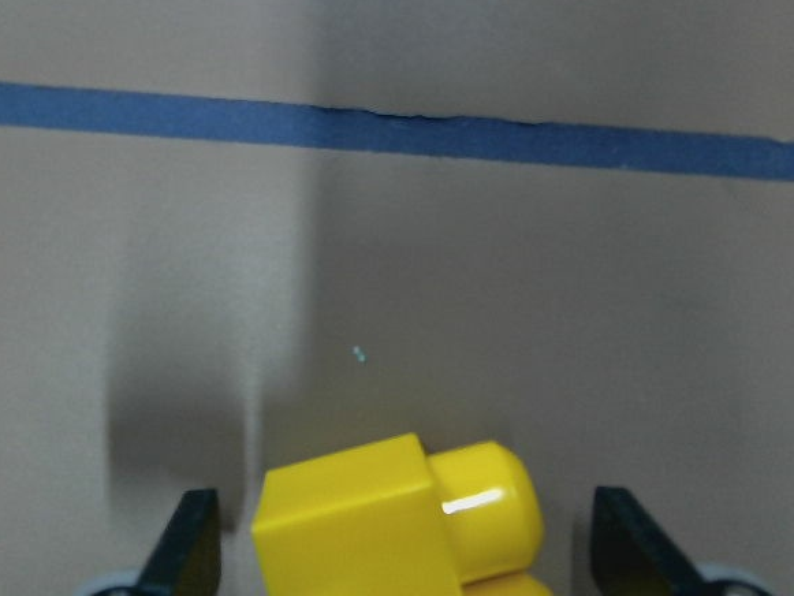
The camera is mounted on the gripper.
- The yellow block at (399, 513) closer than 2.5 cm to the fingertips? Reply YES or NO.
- NO
